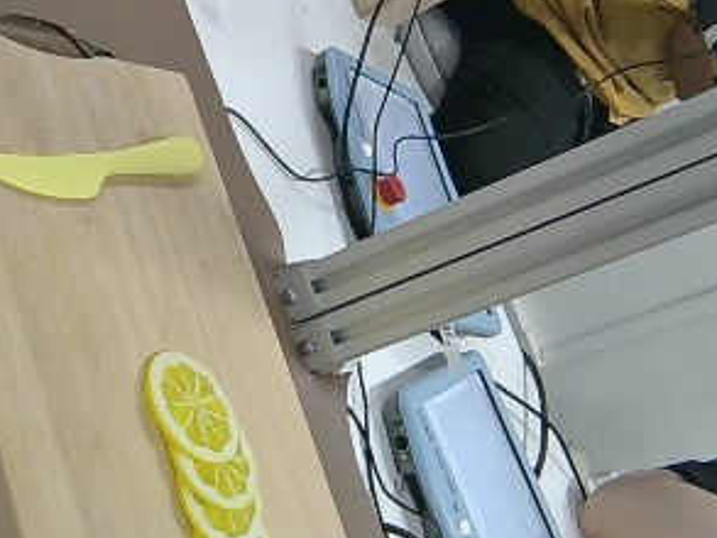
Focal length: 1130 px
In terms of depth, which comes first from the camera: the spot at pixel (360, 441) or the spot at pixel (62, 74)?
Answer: The closer one is the spot at pixel (62, 74).
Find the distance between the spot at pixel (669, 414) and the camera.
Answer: About 2537 mm from the camera.
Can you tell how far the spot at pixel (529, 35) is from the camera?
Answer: That's 1671 mm.
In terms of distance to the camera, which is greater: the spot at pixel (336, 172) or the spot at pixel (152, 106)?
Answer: The spot at pixel (336, 172), by depth.
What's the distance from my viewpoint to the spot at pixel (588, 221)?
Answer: Close to 611 mm.
